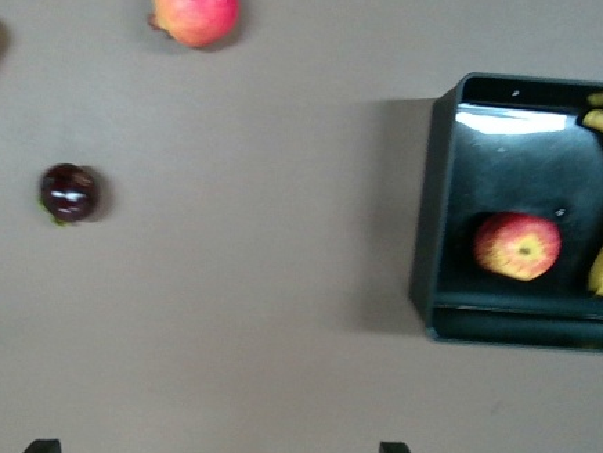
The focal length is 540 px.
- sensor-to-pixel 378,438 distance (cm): 62
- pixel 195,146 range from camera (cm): 57
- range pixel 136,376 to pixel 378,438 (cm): 29
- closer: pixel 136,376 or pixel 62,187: pixel 62,187
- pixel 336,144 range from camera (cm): 58
